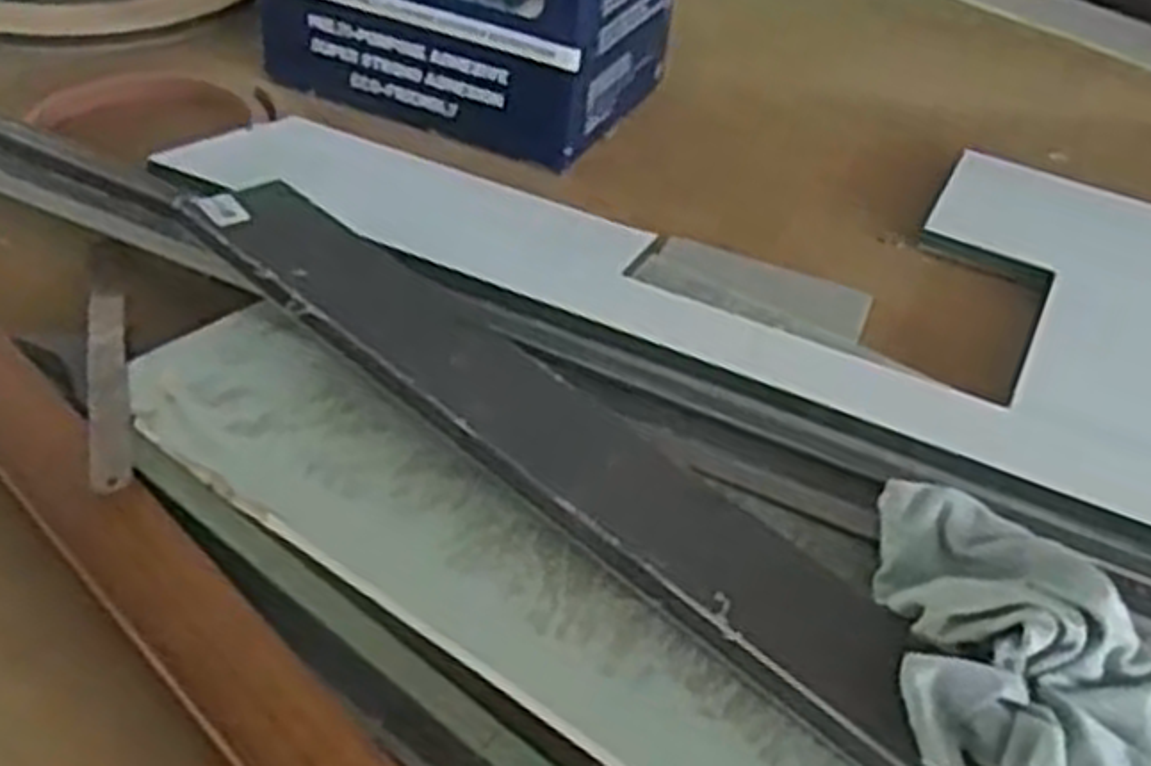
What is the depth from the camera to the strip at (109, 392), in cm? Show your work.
Edge pixels: (105, 291), (112, 493)
Real size across the line of sight ~ 11.2 cm
Size in pixels = sqrt((112 - 105)**2 + (493 - 291)**2) = 202 px
Focal length ~ 1290 px
Depth = focal length * real size / size in pixels = 1290 * 11.2 / 202 = 71.5 cm
